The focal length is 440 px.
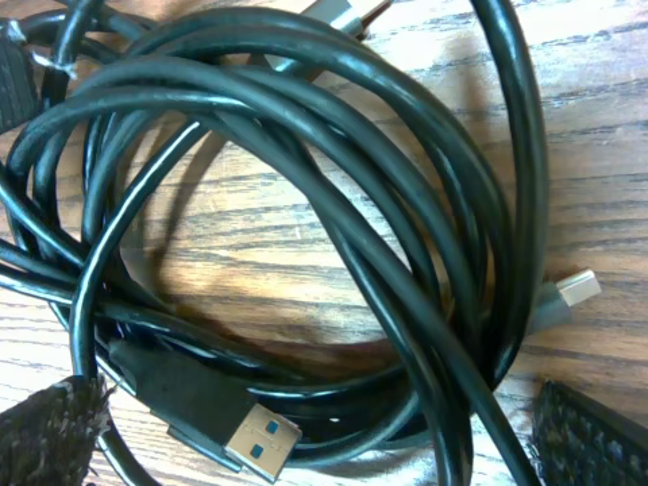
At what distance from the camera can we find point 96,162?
0.338ft

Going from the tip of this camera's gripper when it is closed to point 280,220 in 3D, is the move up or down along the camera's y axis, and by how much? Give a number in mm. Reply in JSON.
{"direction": "up", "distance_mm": 40}

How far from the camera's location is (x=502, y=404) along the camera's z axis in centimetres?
10.3

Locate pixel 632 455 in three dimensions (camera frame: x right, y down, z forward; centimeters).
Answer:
(4.7, 3.2, 6.6)

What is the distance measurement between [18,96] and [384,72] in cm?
8.1

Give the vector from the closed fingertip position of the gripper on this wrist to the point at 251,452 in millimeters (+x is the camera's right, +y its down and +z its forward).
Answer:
(-15, 12, 2)

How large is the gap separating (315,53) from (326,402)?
0.257ft

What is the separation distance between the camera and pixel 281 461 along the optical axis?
97 millimetres

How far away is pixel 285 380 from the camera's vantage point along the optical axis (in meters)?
0.113

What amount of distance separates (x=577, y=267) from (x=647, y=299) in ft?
0.048

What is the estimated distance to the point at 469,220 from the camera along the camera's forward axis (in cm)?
8.4

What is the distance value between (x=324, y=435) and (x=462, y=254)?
0.200 ft

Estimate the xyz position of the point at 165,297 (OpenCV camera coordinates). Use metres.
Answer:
(-0.046, 0.016, 0.127)

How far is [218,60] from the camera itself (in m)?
0.087

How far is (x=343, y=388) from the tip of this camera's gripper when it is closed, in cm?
1.1

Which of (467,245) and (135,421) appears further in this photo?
(135,421)

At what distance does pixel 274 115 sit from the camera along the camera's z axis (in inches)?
2.82

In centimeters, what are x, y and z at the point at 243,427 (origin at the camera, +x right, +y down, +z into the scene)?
(-1.8, 4.2, 10.0)

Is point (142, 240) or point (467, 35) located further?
point (142, 240)

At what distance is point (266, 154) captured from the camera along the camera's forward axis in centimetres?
7.6

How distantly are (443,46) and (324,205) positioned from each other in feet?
0.152

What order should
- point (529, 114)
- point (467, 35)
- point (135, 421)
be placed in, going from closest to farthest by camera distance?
1. point (529, 114)
2. point (467, 35)
3. point (135, 421)

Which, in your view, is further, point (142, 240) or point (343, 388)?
point (142, 240)

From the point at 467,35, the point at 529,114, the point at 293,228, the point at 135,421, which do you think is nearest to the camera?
the point at 529,114

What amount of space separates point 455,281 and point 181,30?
71mm

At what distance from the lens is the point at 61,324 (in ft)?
0.430

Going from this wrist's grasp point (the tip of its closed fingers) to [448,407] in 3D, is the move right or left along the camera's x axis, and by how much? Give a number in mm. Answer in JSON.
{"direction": "right", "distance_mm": 24}
